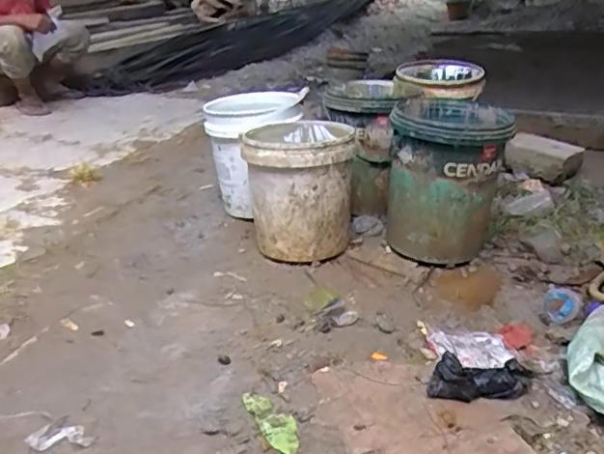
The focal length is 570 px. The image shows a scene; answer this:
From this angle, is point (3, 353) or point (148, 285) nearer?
point (3, 353)

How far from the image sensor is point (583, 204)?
1.922m

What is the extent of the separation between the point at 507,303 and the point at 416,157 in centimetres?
41.8

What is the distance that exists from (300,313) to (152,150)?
1416mm

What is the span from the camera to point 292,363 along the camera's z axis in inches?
46.44

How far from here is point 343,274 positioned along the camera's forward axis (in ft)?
5.011

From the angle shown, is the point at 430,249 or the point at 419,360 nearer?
the point at 419,360

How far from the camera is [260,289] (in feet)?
4.801

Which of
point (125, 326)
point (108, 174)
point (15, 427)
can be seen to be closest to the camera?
point (15, 427)

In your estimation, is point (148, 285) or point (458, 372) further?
point (148, 285)

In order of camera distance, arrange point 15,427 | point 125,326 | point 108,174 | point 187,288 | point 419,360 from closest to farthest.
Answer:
point 15,427
point 419,360
point 125,326
point 187,288
point 108,174

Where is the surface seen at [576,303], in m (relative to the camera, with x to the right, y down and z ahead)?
(0.617, 0.172, 1.285)

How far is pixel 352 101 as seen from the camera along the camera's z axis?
1.688 meters

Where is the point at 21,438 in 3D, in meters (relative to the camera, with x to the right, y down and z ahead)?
(-0.498, 0.375, 1.015)

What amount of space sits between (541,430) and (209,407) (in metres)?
0.595

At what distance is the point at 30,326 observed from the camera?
4.337 feet

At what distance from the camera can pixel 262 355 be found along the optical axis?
120.1cm

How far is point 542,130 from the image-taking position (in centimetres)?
252.3

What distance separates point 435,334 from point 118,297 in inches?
30.97

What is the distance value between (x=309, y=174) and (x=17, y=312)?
0.786m

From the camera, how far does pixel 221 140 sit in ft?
5.714

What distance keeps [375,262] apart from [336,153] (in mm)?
343

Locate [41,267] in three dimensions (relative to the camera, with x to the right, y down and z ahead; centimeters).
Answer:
(-72.3, 11.1, 158.8)
